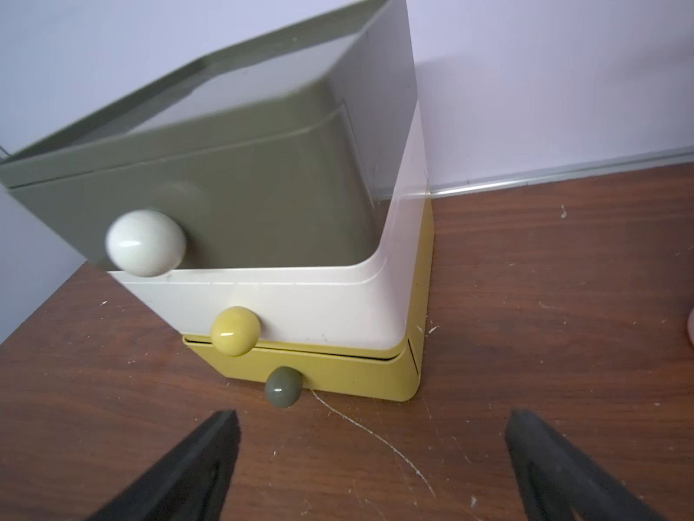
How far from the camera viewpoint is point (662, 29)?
0.260m

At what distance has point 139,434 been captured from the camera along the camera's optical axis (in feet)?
0.980

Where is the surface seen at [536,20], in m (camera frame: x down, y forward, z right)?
(-0.218, 0.275, 0.185)

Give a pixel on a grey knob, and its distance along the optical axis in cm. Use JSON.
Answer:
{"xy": [283, 386], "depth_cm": 22.4}

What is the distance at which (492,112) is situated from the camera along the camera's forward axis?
1.103 ft

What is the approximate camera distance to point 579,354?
8.51 inches

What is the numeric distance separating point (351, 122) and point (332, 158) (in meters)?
0.016

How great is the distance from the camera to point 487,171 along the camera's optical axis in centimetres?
38.5

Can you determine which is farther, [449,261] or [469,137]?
[469,137]

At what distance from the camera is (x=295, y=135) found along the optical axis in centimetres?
10.2

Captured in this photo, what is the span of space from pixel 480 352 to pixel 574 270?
122mm

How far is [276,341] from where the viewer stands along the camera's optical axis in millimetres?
212

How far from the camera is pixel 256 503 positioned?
8.60 inches

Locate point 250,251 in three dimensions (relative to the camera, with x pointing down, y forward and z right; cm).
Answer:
(-0.4, 14.9, -4.8)

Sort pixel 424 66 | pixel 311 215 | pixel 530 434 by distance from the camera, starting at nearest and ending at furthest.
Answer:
pixel 530 434, pixel 311 215, pixel 424 66

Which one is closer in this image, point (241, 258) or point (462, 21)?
point (241, 258)

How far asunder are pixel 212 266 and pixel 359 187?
3.88 inches

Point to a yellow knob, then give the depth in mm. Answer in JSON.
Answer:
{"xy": [234, 331], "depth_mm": 180}

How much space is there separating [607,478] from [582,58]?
0.377m
